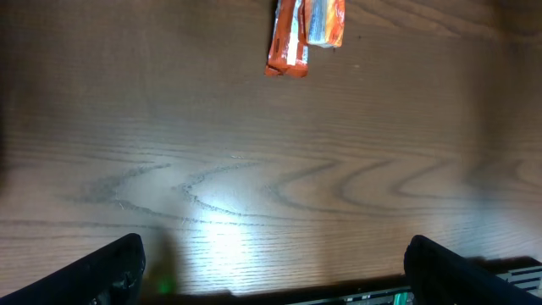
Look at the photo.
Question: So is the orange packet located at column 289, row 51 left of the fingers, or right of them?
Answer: right

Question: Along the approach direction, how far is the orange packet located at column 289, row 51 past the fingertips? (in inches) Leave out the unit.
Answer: 10.0

